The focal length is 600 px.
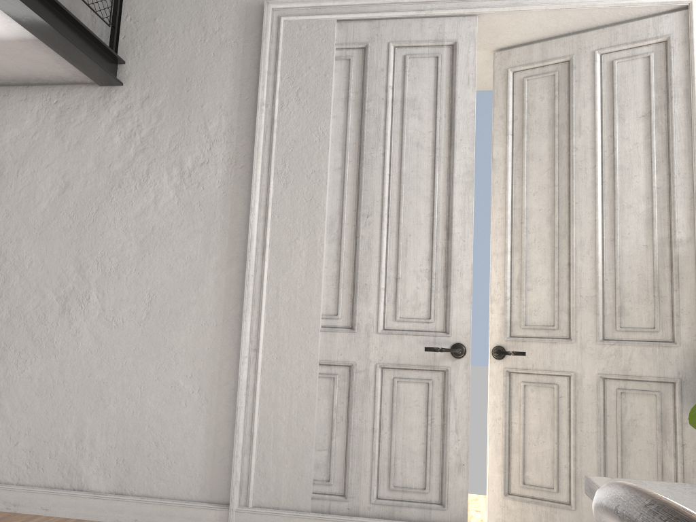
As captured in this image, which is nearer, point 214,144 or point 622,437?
point 622,437

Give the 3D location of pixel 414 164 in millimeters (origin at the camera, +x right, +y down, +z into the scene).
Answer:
(363, -550, 3272)

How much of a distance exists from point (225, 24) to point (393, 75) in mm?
1037

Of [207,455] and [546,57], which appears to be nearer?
[207,455]

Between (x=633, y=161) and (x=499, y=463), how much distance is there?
5.85 ft

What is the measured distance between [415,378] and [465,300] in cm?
48

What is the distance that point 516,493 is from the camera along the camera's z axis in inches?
129

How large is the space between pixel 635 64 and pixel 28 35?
317 centimetres

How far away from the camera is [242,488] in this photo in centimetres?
313

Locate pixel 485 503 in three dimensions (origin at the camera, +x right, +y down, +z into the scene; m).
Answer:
(0.91, 1.56, 3.97)

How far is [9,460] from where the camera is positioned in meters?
3.36

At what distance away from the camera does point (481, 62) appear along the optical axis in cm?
387

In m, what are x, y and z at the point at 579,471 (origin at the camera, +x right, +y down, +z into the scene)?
(1.19, 1.06, 3.11)

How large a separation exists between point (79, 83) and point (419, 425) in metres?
2.79

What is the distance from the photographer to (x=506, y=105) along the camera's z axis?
141 inches

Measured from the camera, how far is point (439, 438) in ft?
10.0

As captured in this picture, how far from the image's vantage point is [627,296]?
312cm

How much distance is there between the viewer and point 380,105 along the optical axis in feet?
10.9

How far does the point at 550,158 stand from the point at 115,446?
290 centimetres

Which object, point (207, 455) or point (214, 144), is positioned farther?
point (214, 144)

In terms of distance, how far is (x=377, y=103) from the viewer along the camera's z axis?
10.9 ft
